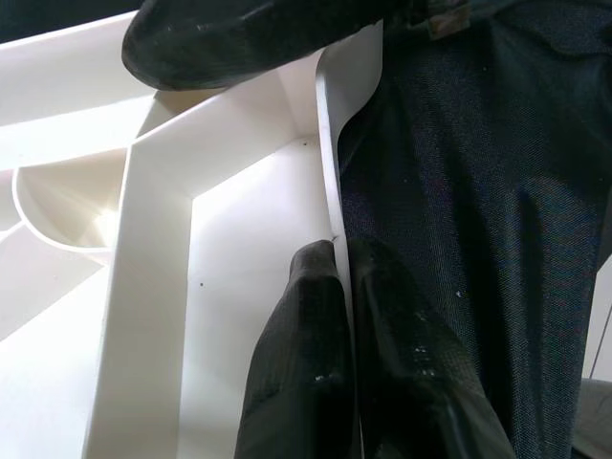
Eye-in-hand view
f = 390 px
quick check: the spot at (493, 107) or the spot at (572, 225) closer to cam? Reply in plain English.
In the depth comparison of the spot at (493, 107) and the spot at (572, 225), the closer one is the spot at (572, 225).

How much is the distance from the spot at (573, 68) to the spot at (483, 139)? Round it. Reply in plain English.
Between the spot at (573, 68) and the spot at (483, 139), the distance is 5 cm.

How far into the scene is the spot at (58, 272), counting from the camera? Round it. Reply in plain English.
Measured from the camera, the spot at (58, 272) is 16 cm away.

How far is the spot at (526, 141) from me, looking through this camera? Round it. Reply in plain English.
The camera is separated from the spot at (526, 141) by 14 cm.

